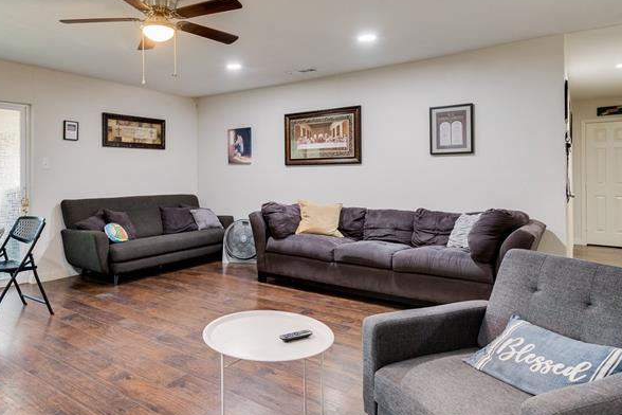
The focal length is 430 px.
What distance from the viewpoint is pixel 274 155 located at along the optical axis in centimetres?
595

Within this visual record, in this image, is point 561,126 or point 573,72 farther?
point 573,72

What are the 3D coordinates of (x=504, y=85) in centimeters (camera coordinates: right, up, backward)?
(182, 122, -451)

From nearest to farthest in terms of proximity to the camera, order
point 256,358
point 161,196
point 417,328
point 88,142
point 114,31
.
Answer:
point 256,358, point 417,328, point 114,31, point 88,142, point 161,196

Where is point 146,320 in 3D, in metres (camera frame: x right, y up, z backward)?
(-1.37, -0.92, -3.42)

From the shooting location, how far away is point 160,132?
5.97 metres

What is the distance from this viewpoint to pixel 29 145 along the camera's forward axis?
4325 mm

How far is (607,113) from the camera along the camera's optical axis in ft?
24.8

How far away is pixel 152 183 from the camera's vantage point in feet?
19.4

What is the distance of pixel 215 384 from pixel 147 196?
3.91 m

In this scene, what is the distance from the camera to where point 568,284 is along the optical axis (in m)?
1.81

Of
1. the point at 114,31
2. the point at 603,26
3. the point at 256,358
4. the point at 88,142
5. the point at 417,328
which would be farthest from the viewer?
the point at 88,142

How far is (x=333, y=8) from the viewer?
126 inches

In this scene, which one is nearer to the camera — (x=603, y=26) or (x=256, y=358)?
(x=256, y=358)

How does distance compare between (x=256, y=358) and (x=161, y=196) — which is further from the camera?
(x=161, y=196)

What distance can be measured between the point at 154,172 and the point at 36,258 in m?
2.04

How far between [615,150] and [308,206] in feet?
17.4

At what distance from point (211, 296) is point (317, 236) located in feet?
4.46

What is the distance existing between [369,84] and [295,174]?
4.86ft

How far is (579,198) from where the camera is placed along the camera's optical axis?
7840 millimetres

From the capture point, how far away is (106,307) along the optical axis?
3.70 metres

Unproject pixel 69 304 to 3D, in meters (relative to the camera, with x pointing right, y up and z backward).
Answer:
(-2.26, -0.90, -3.73)

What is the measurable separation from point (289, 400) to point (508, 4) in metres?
3.13
